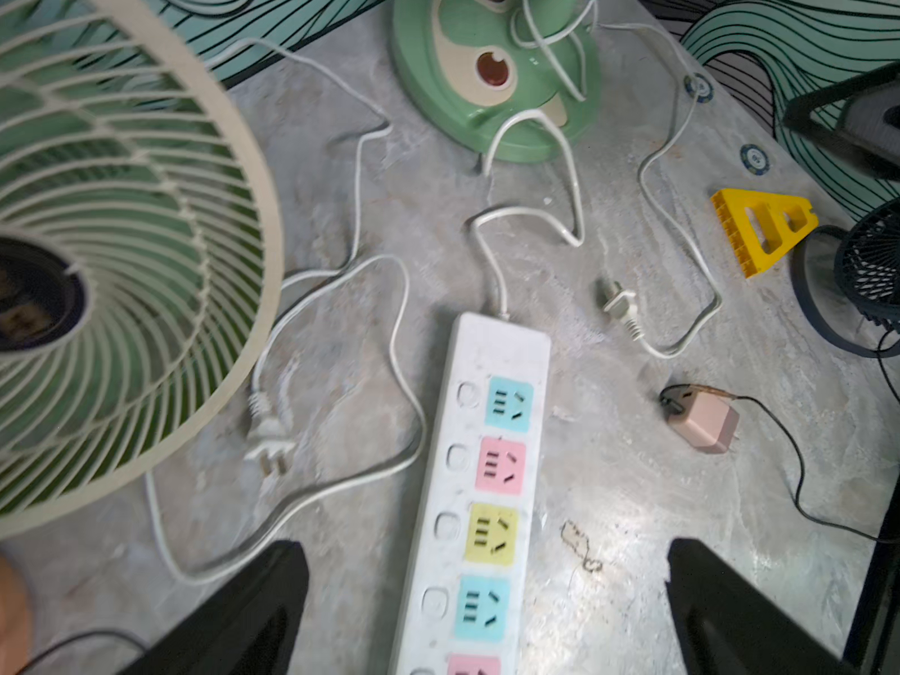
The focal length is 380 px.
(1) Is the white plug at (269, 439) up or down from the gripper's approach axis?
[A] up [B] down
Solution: [B] down
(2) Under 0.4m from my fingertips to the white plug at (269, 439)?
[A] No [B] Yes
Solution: [B] Yes
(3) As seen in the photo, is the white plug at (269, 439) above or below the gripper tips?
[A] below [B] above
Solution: [B] above
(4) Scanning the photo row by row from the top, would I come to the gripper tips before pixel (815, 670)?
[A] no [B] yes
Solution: [B] yes
